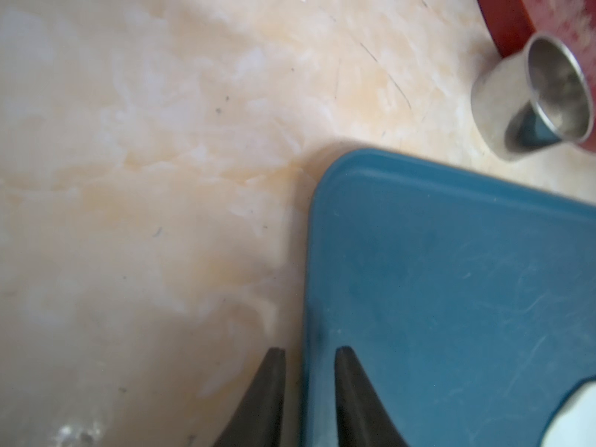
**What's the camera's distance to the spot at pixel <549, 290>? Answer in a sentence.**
Along the camera's viewing axis, the spot at pixel <549, 290> is 160 mm out.

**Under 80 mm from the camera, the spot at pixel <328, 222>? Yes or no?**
No

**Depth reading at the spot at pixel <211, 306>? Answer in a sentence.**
The estimated depth of the spot at pixel <211, 306> from the camera is 99 mm.

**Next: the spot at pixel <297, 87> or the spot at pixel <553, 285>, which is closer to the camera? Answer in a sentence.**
Out of the spot at pixel <297, 87> and the spot at pixel <553, 285>, closest to the camera is the spot at pixel <297, 87>.

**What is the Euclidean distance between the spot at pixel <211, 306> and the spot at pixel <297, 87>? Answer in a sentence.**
As the crow flies, the spot at pixel <211, 306> to the spot at pixel <297, 87> is 106 mm.

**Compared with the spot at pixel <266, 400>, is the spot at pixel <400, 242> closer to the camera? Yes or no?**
No

